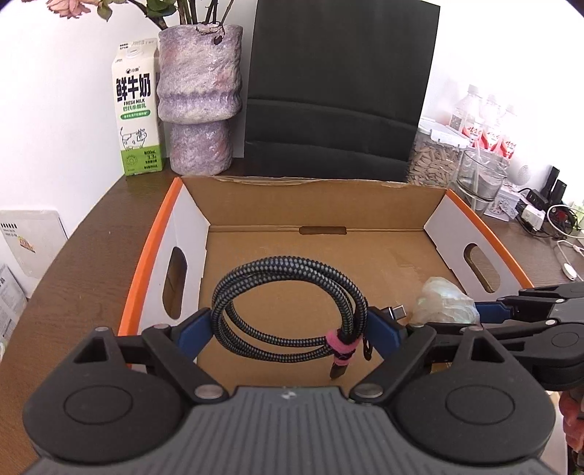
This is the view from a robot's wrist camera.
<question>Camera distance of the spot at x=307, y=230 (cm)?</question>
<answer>31.1</answer>
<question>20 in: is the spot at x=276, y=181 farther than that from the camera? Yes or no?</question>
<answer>No.</answer>
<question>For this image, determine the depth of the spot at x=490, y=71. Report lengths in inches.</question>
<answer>14.0</answer>
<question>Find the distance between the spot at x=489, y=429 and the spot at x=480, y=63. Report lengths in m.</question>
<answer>0.611</answer>
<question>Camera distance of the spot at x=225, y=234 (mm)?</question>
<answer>295</answer>
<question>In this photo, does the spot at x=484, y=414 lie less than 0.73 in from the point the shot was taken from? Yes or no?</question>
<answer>No.</answer>
